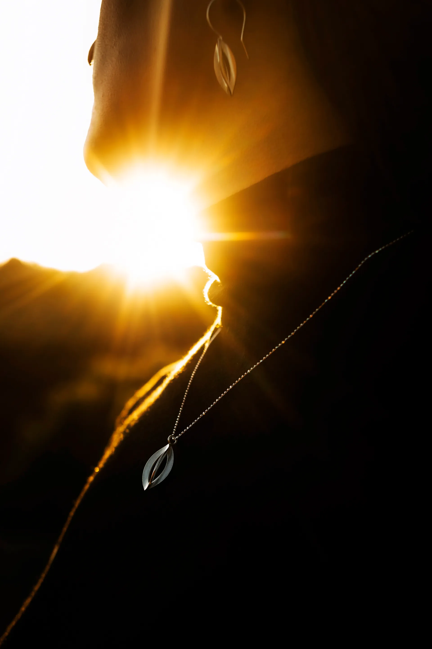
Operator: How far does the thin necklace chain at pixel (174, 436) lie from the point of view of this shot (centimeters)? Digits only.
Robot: 19.6
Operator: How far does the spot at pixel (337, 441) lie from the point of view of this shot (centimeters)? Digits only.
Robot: 13.8
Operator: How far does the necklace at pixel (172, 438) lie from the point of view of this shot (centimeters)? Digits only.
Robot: 19.2
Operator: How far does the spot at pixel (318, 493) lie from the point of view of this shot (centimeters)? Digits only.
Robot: 13.6
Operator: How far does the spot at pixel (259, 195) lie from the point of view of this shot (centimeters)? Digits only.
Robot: 17.8
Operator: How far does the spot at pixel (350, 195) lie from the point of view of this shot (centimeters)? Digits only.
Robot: 15.9
